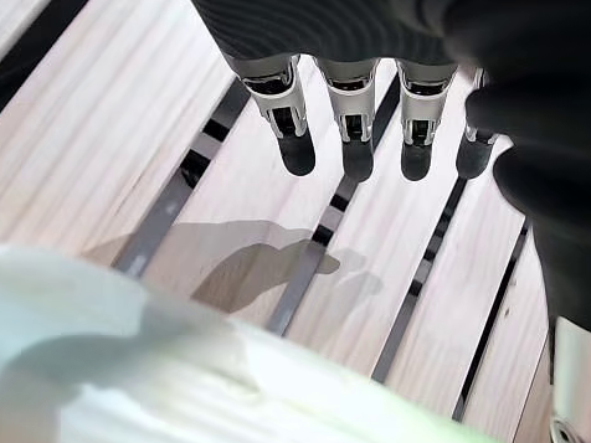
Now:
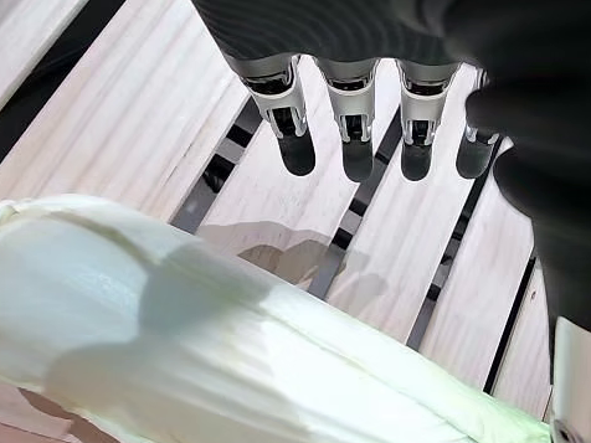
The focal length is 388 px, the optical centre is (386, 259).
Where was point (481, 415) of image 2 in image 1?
out of view
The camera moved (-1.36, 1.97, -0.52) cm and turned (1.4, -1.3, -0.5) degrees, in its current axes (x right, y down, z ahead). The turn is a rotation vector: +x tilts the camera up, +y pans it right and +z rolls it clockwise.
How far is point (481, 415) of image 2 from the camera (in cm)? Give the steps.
Match in image 1: out of view, so can't triangulate
Estimated depth: about 16.9 cm
